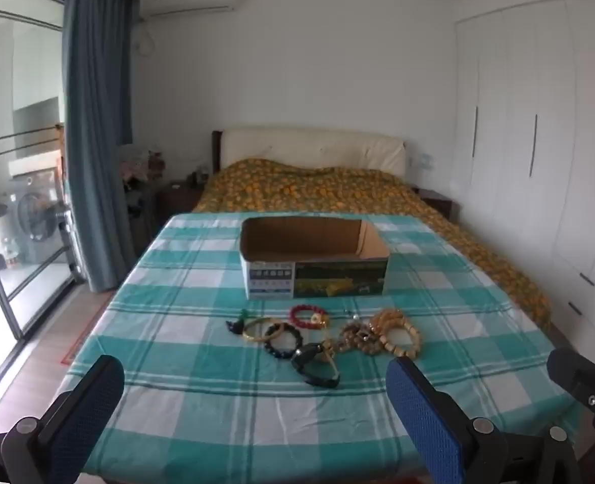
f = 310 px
Prompt: Camera-to-surface at (409, 132) range? Measure in meters. Leave out the unit.
Response: 2.79

Prompt: Any idea how far the surface at (409, 132) is from the surface at (10, 176)? Measure in meters. Leave out the unit.
Response: 3.72

Prompt: Camera-to-surface at (10, 176) range? Measure in meters. Leave out the unit.
Response: 1.83

Prompt: Tell which is farther away: the surface at (328, 9) or the surface at (79, 311).
Response: surface at (328, 9)

Prompt: Based on this photo, what's the distance between the surface at (14, 271) and the surface at (328, 9)? Measure in meters. Leave out the unit.
Response: 3.75

